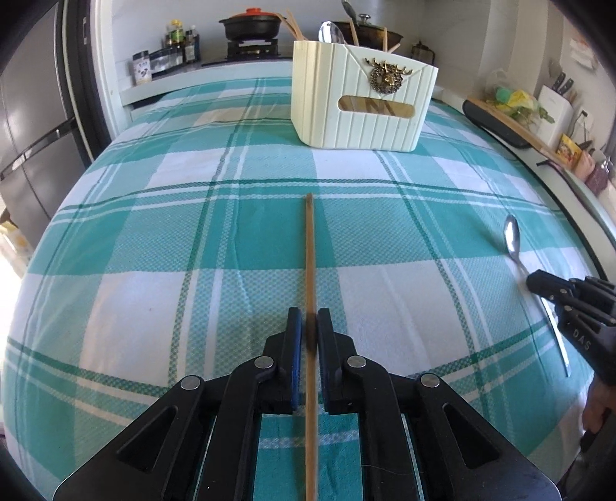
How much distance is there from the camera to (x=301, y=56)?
19.7cm

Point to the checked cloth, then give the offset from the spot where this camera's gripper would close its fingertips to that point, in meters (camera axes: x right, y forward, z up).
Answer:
(154, 239), offset (-0.117, 0.027, 0.047)

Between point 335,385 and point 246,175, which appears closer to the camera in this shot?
point 335,385

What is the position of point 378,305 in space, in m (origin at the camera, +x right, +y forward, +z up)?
(0.044, 0.136, -0.030)

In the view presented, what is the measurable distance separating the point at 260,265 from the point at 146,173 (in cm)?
19.2

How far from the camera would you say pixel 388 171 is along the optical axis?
0.761 feet

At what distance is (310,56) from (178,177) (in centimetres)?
18.1

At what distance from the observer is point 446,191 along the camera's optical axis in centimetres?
22.3

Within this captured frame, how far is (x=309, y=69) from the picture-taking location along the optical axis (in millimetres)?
188

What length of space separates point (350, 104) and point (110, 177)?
30.0 centimetres

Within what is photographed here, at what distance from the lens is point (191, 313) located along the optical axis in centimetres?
12.4

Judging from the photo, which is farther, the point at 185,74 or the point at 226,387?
the point at 185,74

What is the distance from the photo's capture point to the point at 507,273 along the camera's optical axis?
0.157 m

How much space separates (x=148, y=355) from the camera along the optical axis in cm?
10.5

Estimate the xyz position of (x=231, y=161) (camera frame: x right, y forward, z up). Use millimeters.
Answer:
(-77, 226, 97)

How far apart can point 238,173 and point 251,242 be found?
0.091 m

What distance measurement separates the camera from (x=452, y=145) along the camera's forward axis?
12.72 inches

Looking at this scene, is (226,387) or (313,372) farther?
(313,372)
